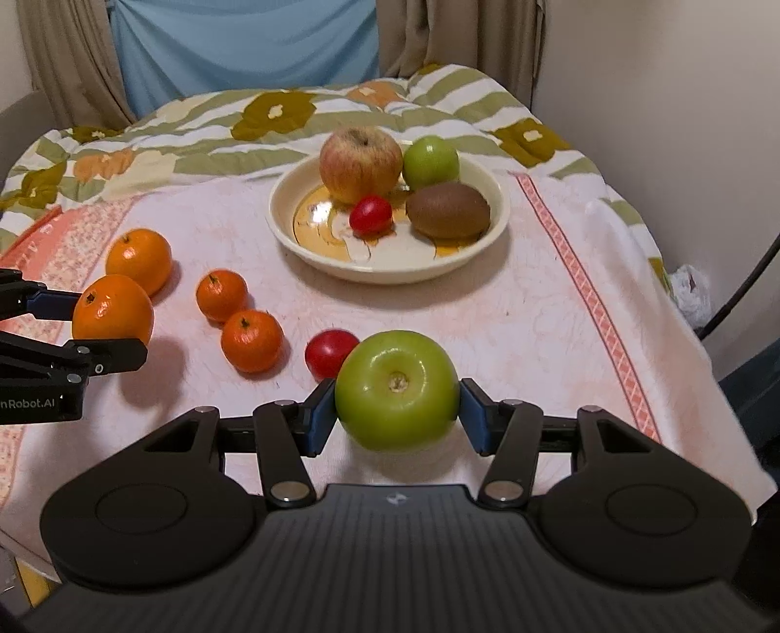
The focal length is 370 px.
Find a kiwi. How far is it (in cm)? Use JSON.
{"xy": [447, 210], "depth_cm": 26.4}
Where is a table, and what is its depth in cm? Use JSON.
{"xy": [561, 312], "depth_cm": 24.5}
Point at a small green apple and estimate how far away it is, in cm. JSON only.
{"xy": [430, 163], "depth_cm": 29.8}
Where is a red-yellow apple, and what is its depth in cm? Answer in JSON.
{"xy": [360, 163], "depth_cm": 27.2}
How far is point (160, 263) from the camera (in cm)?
24.1
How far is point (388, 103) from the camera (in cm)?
100.6
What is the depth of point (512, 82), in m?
1.231
